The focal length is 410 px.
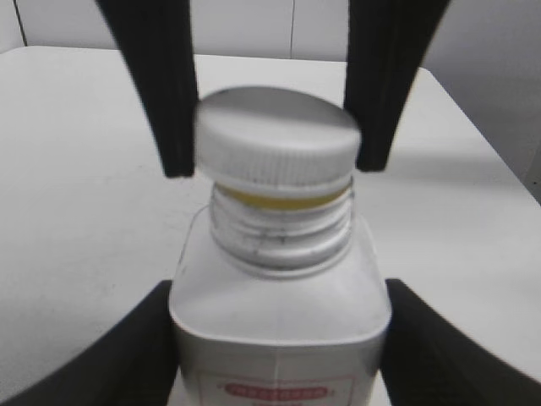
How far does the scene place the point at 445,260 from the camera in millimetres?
258

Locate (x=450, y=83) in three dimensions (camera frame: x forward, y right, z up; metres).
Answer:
(0.600, 0.257, 0.152)

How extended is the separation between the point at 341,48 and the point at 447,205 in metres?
0.343

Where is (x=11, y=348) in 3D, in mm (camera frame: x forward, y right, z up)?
(194, -120, -74)

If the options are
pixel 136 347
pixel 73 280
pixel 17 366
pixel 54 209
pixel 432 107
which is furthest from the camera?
pixel 432 107

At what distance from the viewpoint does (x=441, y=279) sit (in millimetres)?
244

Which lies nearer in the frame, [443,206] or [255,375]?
[255,375]

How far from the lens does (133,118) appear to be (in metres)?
0.406

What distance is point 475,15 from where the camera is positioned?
1.797 feet

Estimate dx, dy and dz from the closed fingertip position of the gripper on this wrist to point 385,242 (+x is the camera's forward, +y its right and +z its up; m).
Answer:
(0.149, 0.072, 0.001)

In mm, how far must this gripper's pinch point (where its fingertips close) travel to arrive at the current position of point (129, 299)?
130

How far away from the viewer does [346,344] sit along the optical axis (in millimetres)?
94

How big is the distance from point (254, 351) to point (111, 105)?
0.393 metres

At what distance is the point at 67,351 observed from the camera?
7.63 inches

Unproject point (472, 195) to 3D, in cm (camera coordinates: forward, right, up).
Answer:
(32.2, 15.5, -0.5)

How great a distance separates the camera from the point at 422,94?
495 millimetres

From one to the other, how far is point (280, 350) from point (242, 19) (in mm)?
541

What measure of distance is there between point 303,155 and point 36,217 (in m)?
0.253

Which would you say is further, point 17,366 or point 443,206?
point 443,206

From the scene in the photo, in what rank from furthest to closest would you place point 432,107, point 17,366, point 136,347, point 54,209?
point 432,107, point 54,209, point 17,366, point 136,347

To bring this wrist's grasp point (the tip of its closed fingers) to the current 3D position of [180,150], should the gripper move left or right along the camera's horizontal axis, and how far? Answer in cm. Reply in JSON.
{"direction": "left", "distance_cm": 2.3}

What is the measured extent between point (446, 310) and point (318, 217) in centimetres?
16.9

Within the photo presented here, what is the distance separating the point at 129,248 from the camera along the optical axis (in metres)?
0.254

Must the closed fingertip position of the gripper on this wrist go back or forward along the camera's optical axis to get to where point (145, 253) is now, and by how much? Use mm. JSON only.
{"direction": "forward", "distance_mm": 131}

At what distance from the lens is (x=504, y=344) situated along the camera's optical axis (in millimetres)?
208

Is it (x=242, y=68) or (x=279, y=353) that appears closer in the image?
(x=279, y=353)

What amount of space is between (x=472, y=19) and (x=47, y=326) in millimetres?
585
